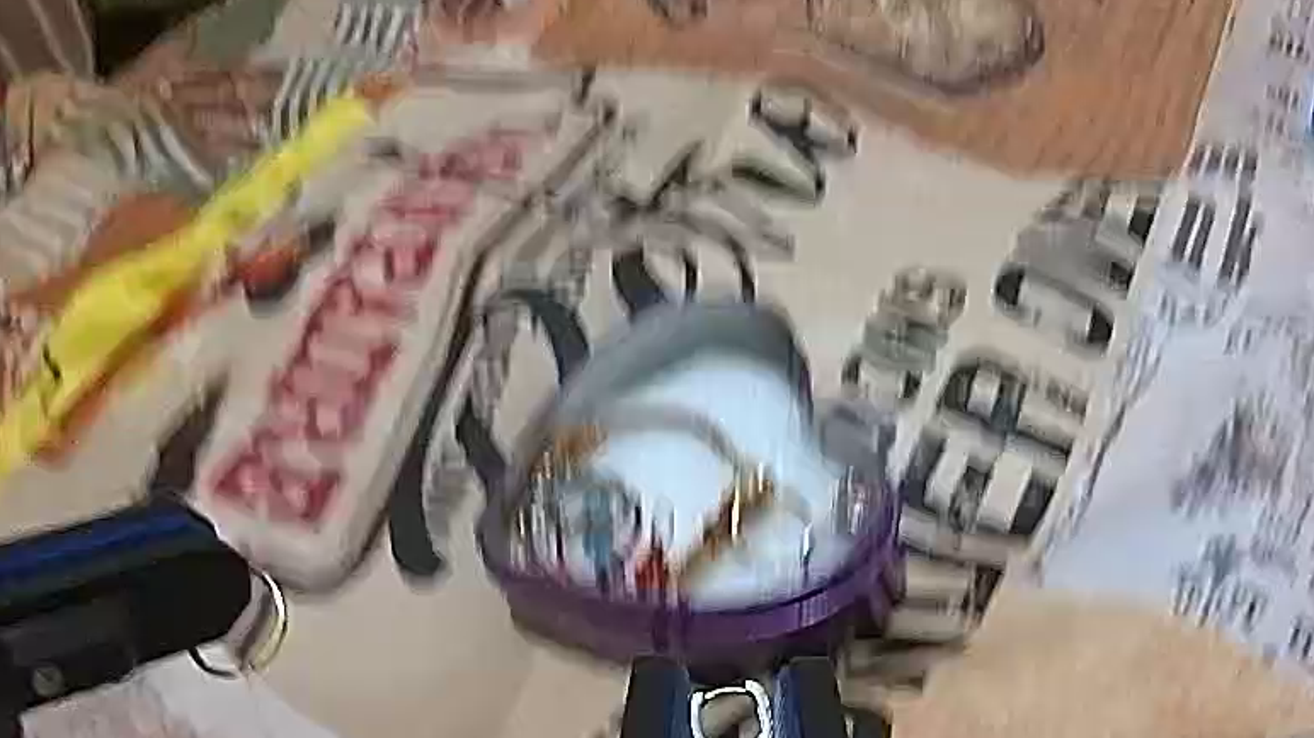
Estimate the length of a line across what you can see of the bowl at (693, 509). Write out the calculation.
Physical size ≈ 9.7 cm
Edges: (535, 637), (838, 405)
Size in pixels = √((838 - 535)² + (637 - 405)²) = 382 px
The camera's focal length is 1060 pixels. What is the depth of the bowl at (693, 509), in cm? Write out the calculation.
Depth = focal length · physical size / size in pixels = 1060 · 9.7 / 382 = 26.9 cm
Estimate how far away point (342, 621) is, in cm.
27.4
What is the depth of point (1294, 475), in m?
0.25
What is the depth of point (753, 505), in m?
0.26
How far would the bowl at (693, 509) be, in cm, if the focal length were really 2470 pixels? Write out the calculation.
Depth = focal length · physical size / size in pixels = 2470 · 9.7 / 382 = 62.7 cm
